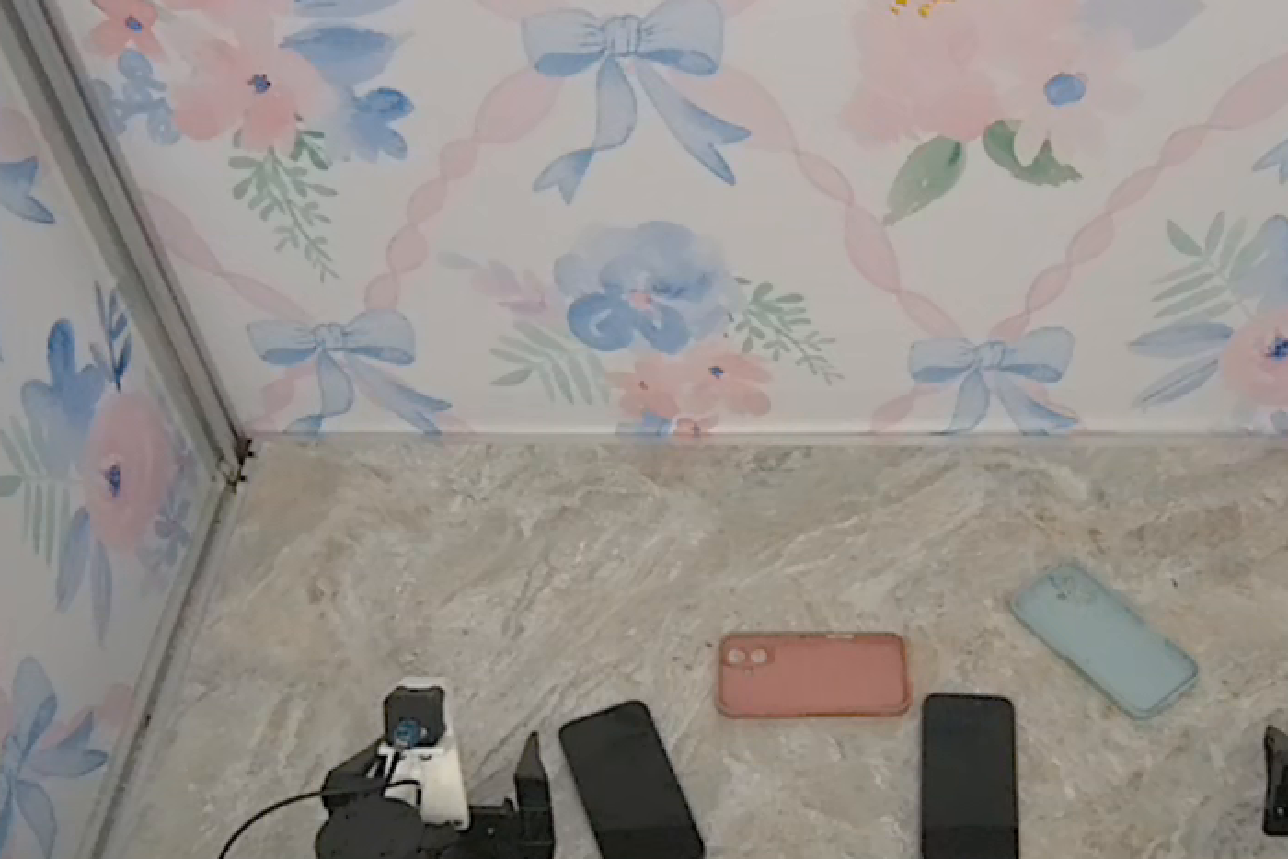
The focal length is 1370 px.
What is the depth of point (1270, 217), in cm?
109.7
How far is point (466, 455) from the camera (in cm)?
122.9
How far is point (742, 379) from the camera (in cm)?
122.1
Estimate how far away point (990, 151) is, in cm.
104.9
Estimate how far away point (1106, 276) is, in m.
1.134
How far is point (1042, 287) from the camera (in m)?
1.151
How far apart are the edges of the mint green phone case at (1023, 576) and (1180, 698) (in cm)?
15.9
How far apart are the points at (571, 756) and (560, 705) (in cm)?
5.5
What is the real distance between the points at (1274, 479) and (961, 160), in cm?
40.7
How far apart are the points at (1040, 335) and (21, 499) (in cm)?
80.2
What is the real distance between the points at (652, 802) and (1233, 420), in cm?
64.7
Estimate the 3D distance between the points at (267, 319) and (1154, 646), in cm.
78.7
